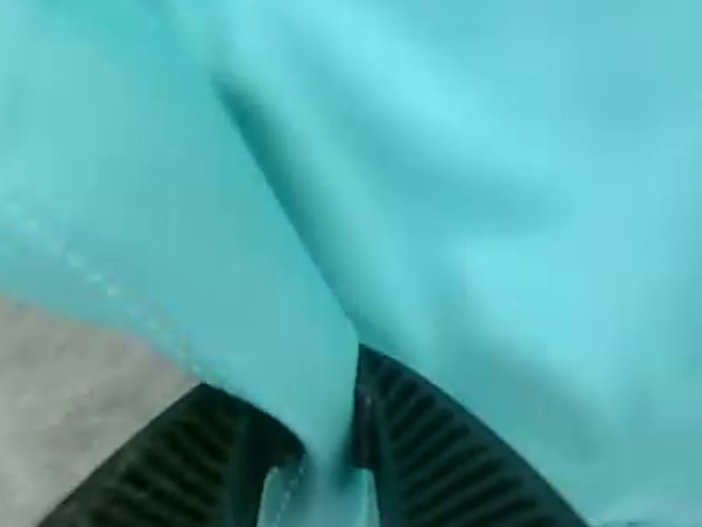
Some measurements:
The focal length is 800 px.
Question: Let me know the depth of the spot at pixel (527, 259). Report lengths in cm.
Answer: 14.2 cm

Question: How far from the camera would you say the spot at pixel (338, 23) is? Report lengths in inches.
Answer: 5.1 in

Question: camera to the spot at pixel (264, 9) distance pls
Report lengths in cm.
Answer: 13.0 cm

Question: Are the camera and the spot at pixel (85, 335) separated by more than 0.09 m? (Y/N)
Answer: Y

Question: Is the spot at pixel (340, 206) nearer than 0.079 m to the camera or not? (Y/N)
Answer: N

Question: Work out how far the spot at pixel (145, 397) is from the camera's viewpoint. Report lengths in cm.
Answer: 17.6 cm

